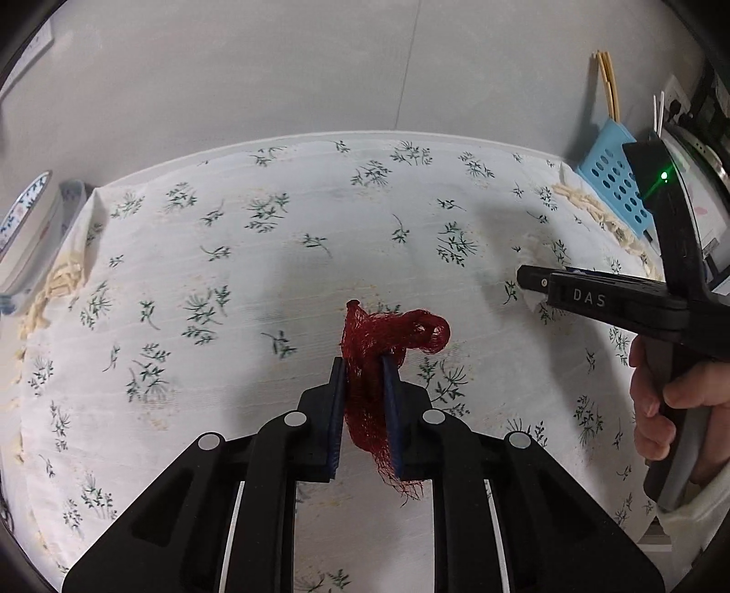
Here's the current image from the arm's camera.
How far away does the spot at pixel column 212, row 306 sit from the point where this was shot?
17.5 centimeters
What is the distance between the camera and the spot at pixel column 479, row 393?
16.5 centimeters
Measure how far the spot at pixel column 402, row 435 and the spot at pixel column 212, row 306 are from each other.
15.9 centimeters
Work out how far the spot at pixel column 237, row 445 is from the camera's viewpoint.
6.7 centimeters
The spot at pixel column 539, row 344 is less than 25 centimeters from camera, true? Write 1 for yes and 0 for no.
1
Range to the spot at pixel column 190, row 376?
15.2 centimeters
nearer the camera? the spot at pixel column 402, row 435 or the spot at pixel column 130, row 254
The spot at pixel column 402, row 435
